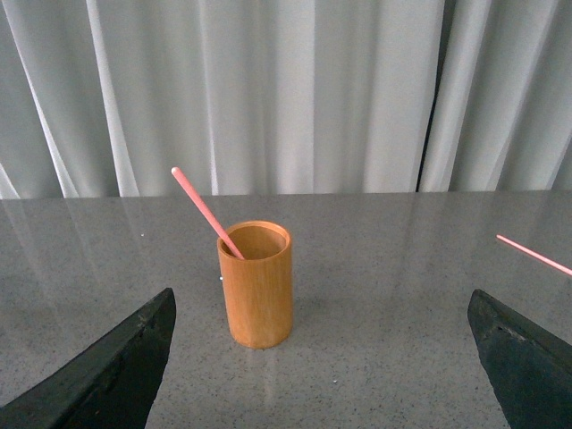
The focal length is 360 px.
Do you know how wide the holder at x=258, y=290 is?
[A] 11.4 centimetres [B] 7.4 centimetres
B
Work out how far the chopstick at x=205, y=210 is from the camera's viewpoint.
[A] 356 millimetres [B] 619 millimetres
A
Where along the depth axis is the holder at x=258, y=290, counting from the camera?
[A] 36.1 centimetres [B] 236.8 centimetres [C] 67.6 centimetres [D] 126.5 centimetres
A
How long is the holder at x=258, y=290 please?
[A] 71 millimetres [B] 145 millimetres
B
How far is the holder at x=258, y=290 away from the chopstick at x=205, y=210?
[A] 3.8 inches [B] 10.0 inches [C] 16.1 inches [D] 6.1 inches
A
